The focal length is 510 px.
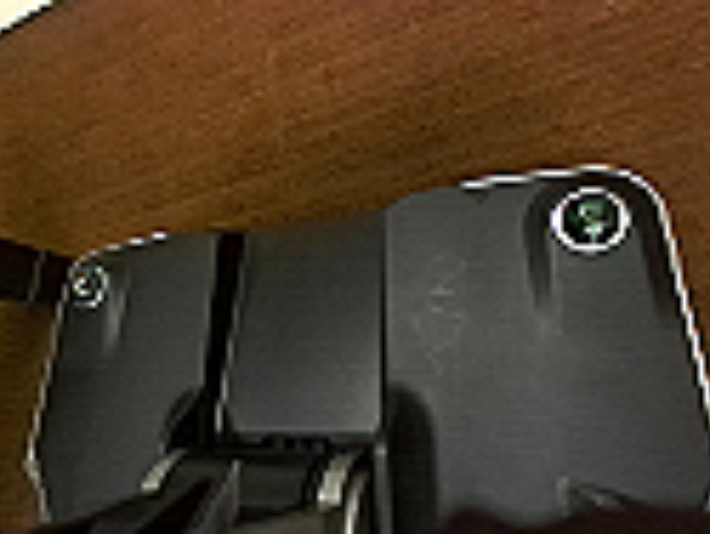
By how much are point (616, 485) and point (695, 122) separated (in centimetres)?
46.5

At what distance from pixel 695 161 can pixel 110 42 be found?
1002mm

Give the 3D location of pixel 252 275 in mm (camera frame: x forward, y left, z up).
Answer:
(577, 117, -10)

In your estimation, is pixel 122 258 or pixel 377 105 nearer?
pixel 122 258

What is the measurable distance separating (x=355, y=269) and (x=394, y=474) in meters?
0.208

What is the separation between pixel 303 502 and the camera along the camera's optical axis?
35.4cm

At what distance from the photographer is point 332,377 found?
0.495 meters

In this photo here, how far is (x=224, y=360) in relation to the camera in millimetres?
533

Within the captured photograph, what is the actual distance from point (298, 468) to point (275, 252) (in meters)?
0.268

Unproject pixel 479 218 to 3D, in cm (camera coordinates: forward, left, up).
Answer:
(46.6, -11.0, 4.3)

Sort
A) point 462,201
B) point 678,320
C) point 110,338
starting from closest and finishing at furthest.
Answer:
point 678,320 < point 462,201 < point 110,338

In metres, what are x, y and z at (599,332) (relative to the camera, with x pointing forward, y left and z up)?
(0.411, -0.189, -0.051)

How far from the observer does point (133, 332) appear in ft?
1.838

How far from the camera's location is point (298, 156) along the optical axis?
80.8 centimetres

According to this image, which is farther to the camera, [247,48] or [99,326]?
[247,48]

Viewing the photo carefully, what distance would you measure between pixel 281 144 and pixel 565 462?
0.615 meters

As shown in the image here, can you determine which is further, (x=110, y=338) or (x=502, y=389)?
(x=110, y=338)

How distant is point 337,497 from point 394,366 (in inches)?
4.86

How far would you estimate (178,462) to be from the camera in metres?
0.417

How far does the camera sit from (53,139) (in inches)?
40.00

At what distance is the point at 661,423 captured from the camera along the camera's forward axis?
0.385m

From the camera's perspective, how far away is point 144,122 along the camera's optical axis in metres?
0.934

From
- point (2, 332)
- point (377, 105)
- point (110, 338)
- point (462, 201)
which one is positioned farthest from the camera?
point (2, 332)
